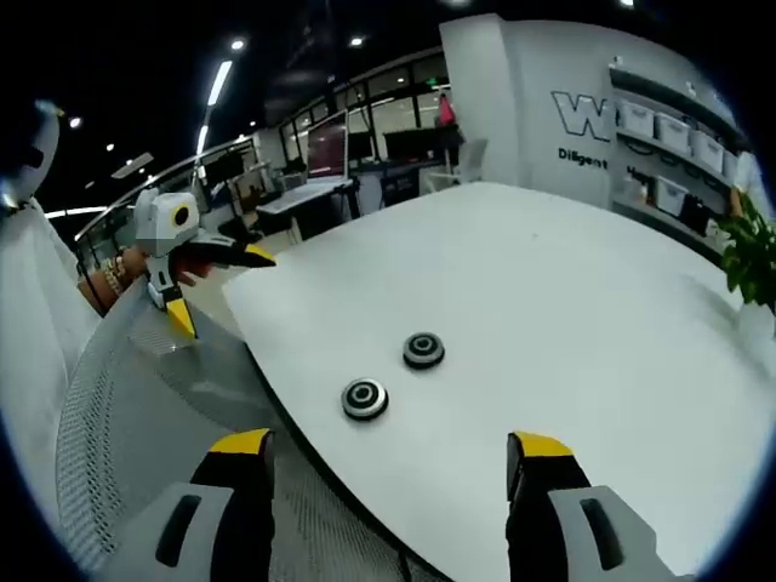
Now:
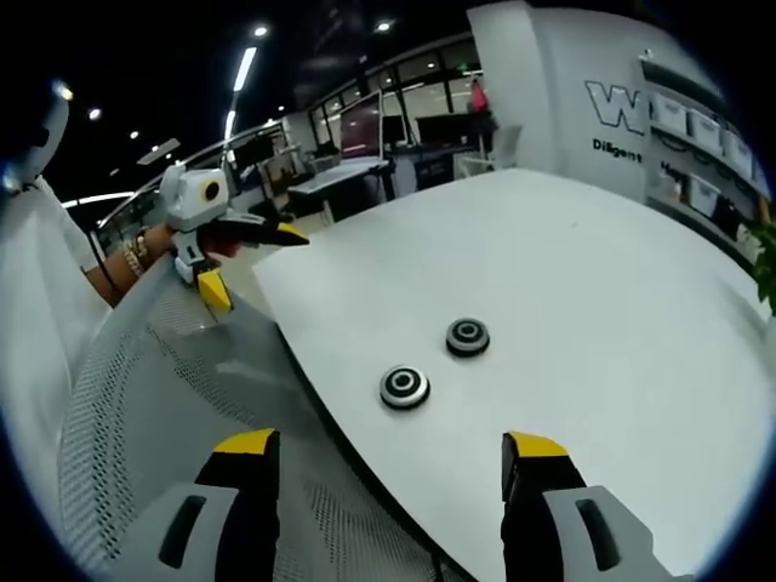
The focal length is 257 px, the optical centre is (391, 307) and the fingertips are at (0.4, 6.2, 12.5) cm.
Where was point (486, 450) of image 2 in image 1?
[449, 455]
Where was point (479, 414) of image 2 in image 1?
[439, 421]
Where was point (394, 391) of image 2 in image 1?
[355, 403]
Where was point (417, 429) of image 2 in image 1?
[378, 438]
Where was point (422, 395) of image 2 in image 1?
[381, 406]
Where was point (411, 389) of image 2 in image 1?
[370, 401]
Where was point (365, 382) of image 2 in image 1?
[327, 396]
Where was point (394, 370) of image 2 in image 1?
[354, 383]
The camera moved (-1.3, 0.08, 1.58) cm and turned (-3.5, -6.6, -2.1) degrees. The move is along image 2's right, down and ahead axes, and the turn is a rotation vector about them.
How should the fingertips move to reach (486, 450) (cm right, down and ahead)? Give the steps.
In image 1: (449, 455)
Lens distortion: too large to triangulate
Depth by eye: about 17.0 cm
Right of the camera: about 7.5 cm
Down from the camera: about 11.3 cm
Offset = (right, down, depth) - fingertips = (7.5, 11.3, 17.0) - (0.4, 6.2, 12.5) = (7.1, 5.1, 4.5) cm
Is that point where the fingertips would close? no
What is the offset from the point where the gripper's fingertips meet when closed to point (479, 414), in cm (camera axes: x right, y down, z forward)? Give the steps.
In image 1: (439, 421)
Lens distortion: too large to triangulate
Depth by eye: about 19.7 cm
Right of the camera: about 7.5 cm
Down from the camera: about 9.1 cm
Offset = (right, down, depth) - fingertips = (7.5, 9.1, 19.7) - (0.4, 6.2, 12.5) = (7.1, 2.9, 7.2) cm
Is that point where the fingertips would close? no
